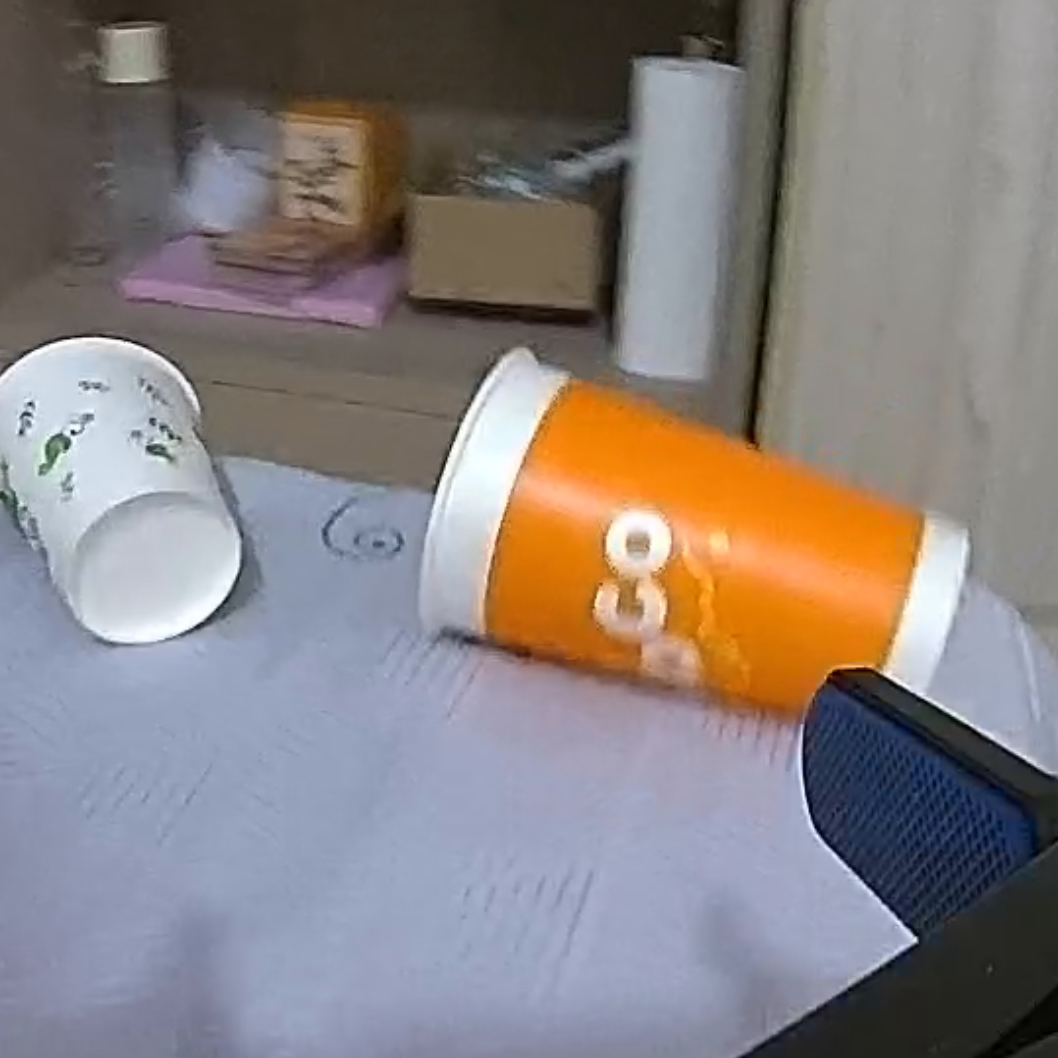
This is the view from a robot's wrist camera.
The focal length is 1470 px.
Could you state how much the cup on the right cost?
The price cannot be determined from the photo.
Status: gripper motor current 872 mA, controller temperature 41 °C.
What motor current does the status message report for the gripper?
872 mA
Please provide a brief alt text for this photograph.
Two cups lying on a pale surface
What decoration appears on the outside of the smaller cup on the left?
It bears small green leaf-like shapes and dark markings on a white background.
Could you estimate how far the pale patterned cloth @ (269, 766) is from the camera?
roughly 0.363 metres
